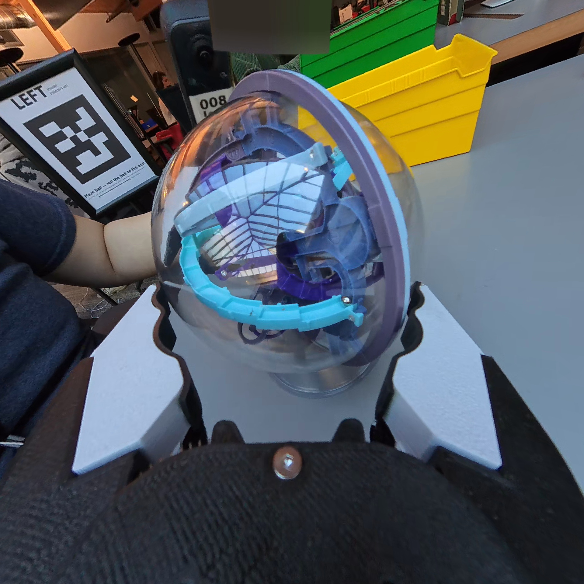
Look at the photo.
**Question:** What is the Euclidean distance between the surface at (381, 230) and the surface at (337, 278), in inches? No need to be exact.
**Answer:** 1in

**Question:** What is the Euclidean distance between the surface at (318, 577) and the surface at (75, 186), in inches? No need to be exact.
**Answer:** 37in

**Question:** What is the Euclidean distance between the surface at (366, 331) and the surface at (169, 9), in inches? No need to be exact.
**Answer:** 9in

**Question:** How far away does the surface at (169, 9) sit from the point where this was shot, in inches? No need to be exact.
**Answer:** 6in

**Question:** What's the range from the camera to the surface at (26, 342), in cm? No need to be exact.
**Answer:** 23cm

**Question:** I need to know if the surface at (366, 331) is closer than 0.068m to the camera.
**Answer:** no

